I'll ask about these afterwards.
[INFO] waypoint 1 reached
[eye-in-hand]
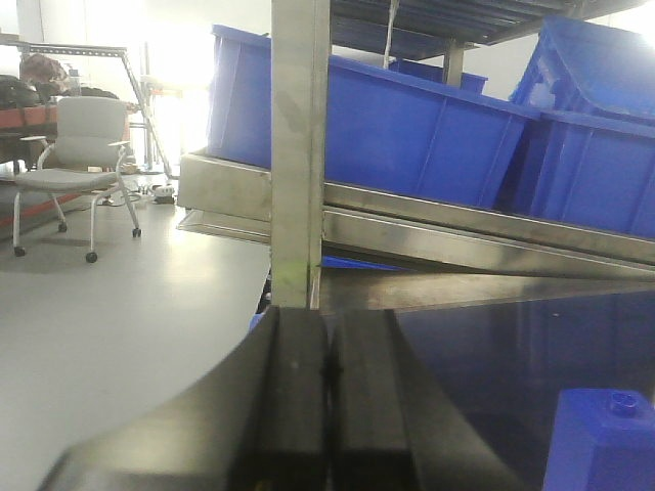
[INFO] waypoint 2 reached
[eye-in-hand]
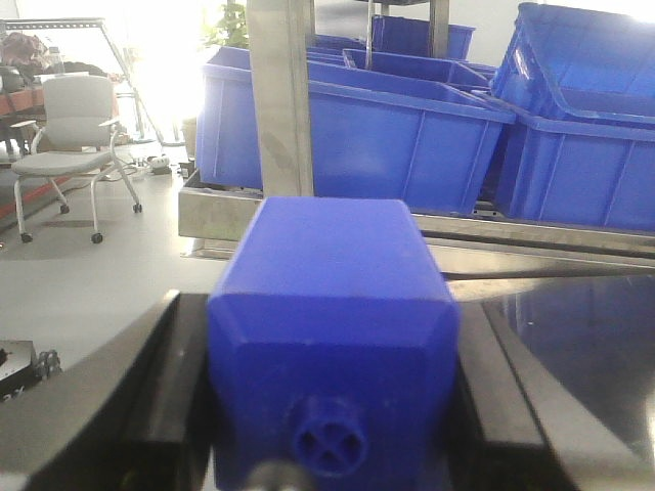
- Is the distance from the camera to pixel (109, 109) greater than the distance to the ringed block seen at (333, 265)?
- Yes.
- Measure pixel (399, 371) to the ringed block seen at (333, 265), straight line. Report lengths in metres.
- 0.022 metres.
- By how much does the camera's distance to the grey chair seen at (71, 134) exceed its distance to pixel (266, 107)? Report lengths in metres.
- 1.930 metres.
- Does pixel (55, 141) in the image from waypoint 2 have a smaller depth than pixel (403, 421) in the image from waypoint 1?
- No.
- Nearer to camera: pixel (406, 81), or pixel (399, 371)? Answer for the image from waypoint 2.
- Pixel (399, 371).
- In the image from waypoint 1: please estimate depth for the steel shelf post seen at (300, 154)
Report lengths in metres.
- 0.596 metres.
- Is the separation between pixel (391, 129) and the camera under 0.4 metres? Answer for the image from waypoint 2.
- No.
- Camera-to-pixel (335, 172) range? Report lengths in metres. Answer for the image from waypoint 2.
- 0.764 metres.
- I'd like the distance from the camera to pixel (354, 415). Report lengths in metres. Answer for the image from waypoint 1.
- 0.078 metres.
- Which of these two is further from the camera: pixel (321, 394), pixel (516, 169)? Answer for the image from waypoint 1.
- Pixel (516, 169).
